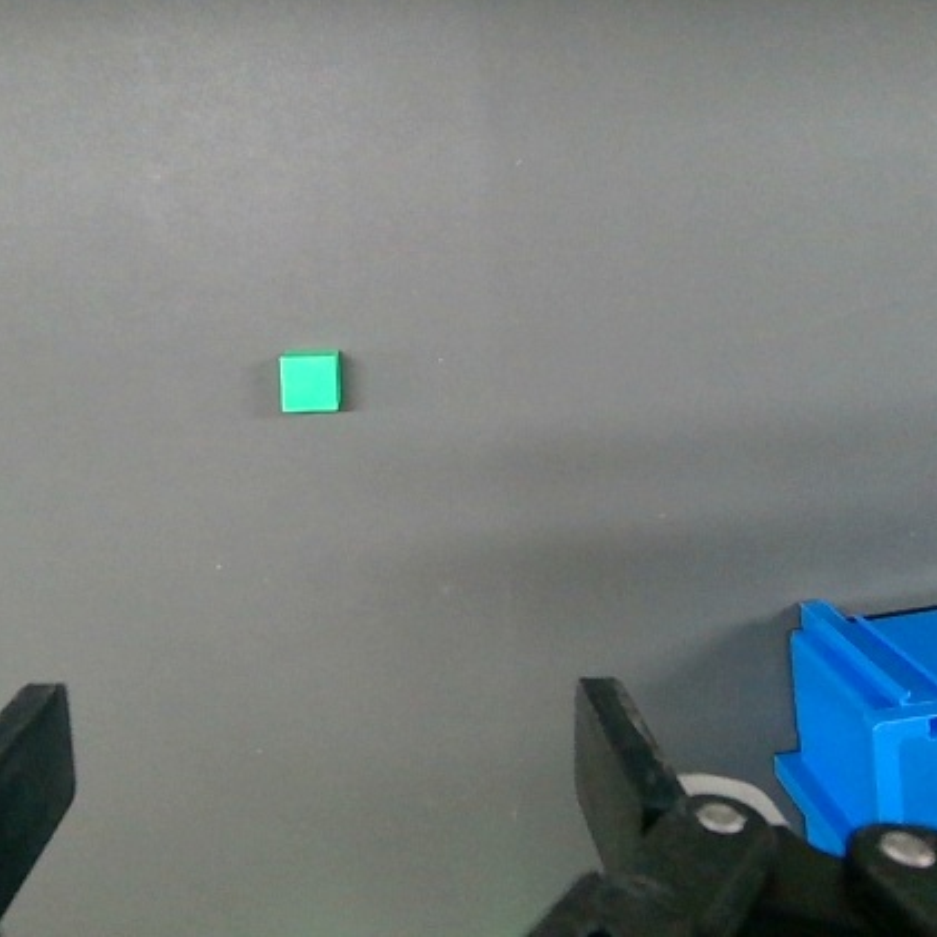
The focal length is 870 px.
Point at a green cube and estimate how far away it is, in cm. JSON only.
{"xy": [308, 370], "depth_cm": 56.4}
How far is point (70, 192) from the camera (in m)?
0.560
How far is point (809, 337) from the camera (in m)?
0.566
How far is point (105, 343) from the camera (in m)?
0.578
